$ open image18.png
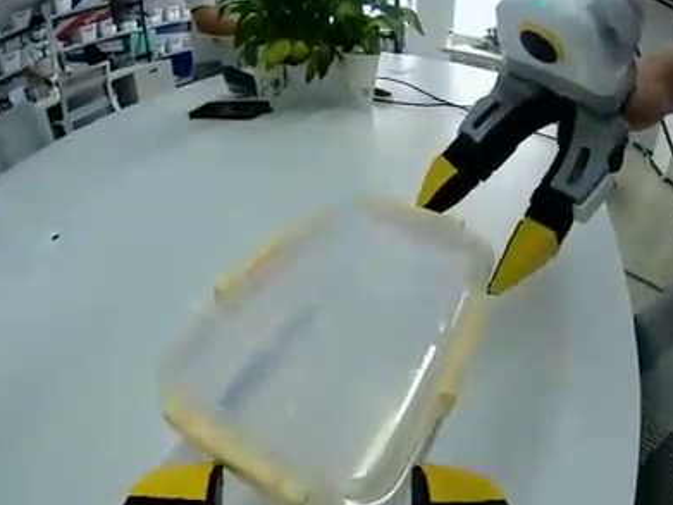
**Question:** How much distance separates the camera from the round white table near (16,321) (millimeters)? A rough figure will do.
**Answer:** about 234 millimeters

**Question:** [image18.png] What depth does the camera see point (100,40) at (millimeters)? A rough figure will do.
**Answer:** about 3597 millimeters

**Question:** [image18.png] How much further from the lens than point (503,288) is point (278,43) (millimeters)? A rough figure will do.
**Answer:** about 400 millimeters

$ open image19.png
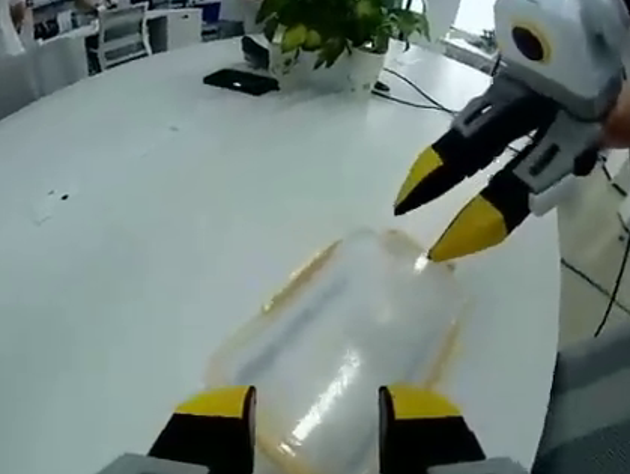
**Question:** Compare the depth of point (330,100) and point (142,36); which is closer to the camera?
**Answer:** point (330,100)

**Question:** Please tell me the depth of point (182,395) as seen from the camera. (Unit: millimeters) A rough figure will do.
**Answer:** about 198 millimeters

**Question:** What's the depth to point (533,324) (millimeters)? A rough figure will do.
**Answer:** about 283 millimeters

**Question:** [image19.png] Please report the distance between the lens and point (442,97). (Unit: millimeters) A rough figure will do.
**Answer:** about 806 millimeters

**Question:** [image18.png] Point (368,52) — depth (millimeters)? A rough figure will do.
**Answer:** about 682 millimeters

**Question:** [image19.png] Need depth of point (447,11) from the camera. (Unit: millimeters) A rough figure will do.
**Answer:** about 3607 millimeters

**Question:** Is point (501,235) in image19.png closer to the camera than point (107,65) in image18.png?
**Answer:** yes

